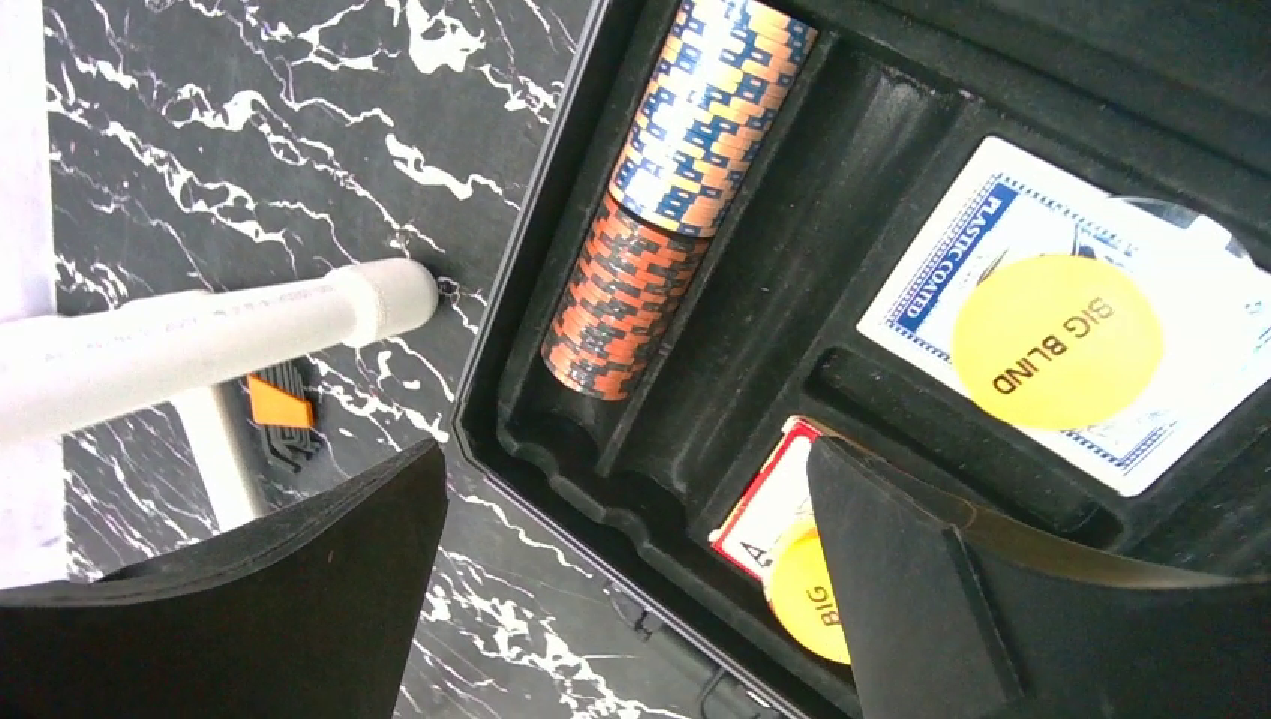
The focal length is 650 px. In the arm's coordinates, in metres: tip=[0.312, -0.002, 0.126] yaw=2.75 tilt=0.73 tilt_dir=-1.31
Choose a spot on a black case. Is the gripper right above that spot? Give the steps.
Black case: pixel (1123, 86)
Going straight down, the gripper lands at: (763, 340)
Gap right in the picture ≈ 0.089 m
Gap up in the picture ≈ 0.079 m
Picture right, in the arm's axes = (cos(yaw), sin(yaw)) = (cos(2.75), sin(2.75)) = (-0.924, 0.382)
Picture up, in the arm's axes = (-sin(yaw), cos(yaw)) = (-0.382, -0.924)
Move = gap right × picture right + gap up × picture up = 0.089 × (-0.924, 0.382) + 0.079 × (-0.382, -0.924) = (-0.112, -0.039) m
Goal = tip + move = (0.312, -0.002) + (-0.112, -0.039) = (0.200, -0.041) m
Length of the move = √((-0.112)² + (-0.039)²) = 0.119 m
Lined up (within 0.02 m)? 0.119 ≥ 0.02, so no
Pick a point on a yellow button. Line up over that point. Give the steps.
Yellow button: pixel (796, 587)
Going straight down, the gripper lands at: (763, 340)
Gap right in the picture ≈ 0.026 m
Gap up in the picture ≈ -0.077 m
Picture right, in the arm's axes = (cos(yaw), sin(yaw)) = (cos(2.75), sin(2.75)) = (-0.924, 0.382)
Picture up, in the arm's axes = (-sin(yaw), cos(yaw)) = (-0.382, -0.924)
Move = gap right × picture right + gap up × picture up = 0.026 × (-0.924, 0.382) + (-0.077) × (-0.382, -0.924) = (0.005, 0.081) m
Goal = tip + move = (0.312, -0.002) + (0.005, 0.081) = (0.317, 0.079) m
Length of the move = √(0.005² + 0.081²) = 0.081 m
Already lined up (within 0.02 m)? 0.081 ≥ 0.02, so no
